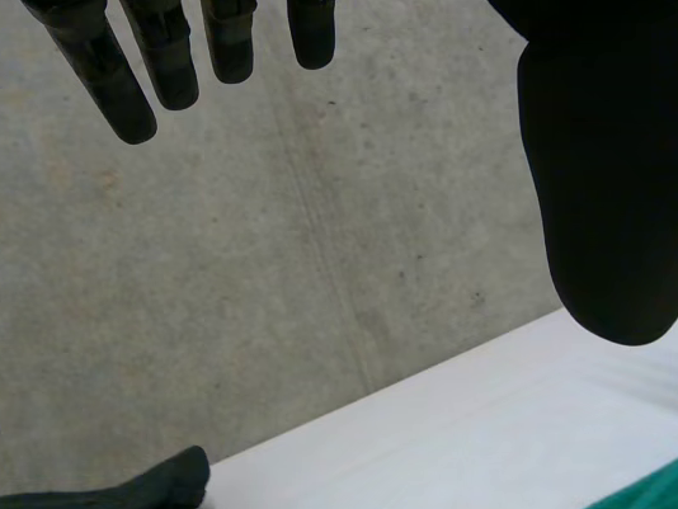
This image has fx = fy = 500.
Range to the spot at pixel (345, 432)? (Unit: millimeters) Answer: About 650 mm.
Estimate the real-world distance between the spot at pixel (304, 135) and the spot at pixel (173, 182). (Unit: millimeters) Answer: Estimated: 193 mm.
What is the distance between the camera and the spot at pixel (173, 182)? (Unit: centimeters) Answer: Around 65.8 cm.
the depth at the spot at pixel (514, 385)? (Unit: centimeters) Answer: I'd say 62.7 cm.
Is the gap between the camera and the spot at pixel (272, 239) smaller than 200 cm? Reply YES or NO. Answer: YES
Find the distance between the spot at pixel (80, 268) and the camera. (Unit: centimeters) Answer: That's 62.9 cm.
